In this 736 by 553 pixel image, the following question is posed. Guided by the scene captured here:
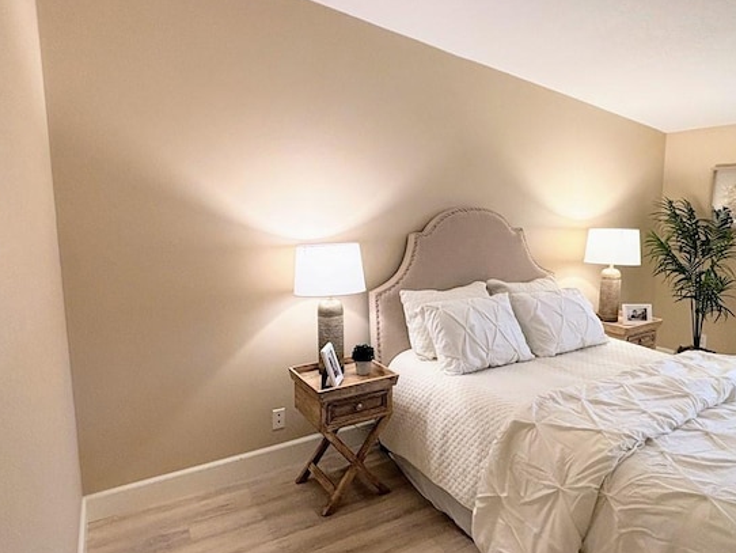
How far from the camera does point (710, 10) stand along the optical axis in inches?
89.2

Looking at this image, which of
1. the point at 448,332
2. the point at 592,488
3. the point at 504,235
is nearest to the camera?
the point at 592,488

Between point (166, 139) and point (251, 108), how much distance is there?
1.49 feet

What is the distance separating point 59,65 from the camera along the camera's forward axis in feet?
6.47

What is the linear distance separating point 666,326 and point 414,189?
3132 millimetres

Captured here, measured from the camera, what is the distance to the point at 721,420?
180 centimetres

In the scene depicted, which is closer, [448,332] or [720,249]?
[448,332]

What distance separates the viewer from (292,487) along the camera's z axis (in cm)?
255

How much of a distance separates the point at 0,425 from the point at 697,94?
4259 millimetres

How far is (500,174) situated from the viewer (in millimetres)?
3337

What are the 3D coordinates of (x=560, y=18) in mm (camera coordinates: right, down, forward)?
(1030, -1382, 2432)

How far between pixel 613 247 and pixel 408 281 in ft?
6.10

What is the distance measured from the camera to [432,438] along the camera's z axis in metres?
2.26

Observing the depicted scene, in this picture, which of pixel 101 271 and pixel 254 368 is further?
pixel 254 368

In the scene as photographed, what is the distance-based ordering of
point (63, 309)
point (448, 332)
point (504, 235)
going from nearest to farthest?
point (63, 309) < point (448, 332) < point (504, 235)

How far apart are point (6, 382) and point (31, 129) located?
3.32 ft

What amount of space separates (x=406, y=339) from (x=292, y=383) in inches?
28.7

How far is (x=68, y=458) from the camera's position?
1.82 metres

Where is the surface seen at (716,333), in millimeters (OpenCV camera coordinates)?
(3081, 503, 4045)

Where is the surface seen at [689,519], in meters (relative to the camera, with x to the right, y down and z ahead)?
(0.94, 0.71, 1.35)

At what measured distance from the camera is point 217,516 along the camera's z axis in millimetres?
2303

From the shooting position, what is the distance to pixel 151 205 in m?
2.24

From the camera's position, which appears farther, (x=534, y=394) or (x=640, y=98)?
(x=640, y=98)
